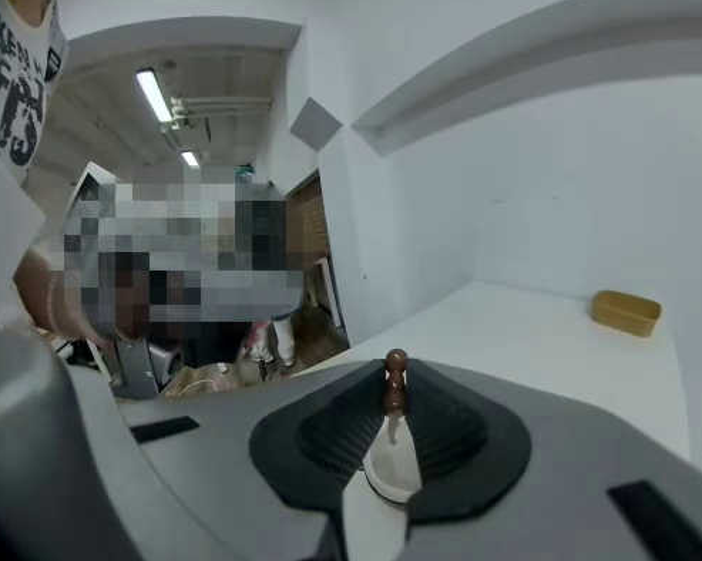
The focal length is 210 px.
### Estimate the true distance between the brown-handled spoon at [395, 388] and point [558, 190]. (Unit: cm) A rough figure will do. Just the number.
64

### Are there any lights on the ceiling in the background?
Yes, there are long, bright lights on the ceiling.

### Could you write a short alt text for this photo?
A wide-angle view from a gripper holding a brown and white utensil, with a white surface and a yellowish container to the right and a room behind.

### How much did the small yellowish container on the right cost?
I can't tell its price from the photo.

